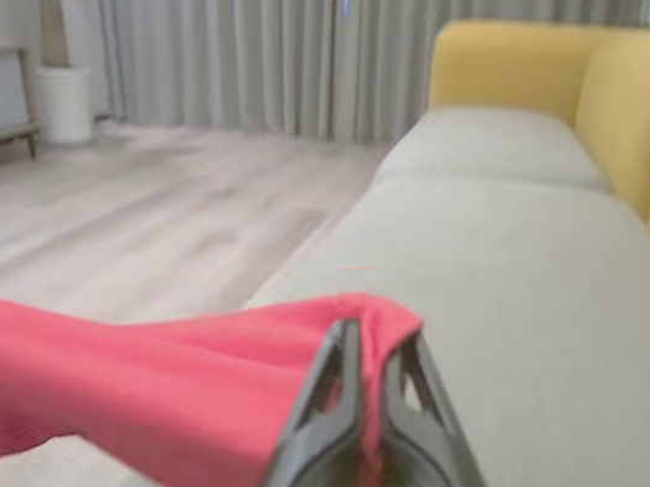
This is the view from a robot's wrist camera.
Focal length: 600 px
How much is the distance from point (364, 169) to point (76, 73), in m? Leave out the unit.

1.469

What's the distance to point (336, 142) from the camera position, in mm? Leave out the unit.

3467

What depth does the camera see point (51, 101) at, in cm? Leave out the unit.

302.4

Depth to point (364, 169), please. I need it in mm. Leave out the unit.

2832

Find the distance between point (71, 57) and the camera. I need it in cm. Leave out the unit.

329.4

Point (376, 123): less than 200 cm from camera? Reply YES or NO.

NO

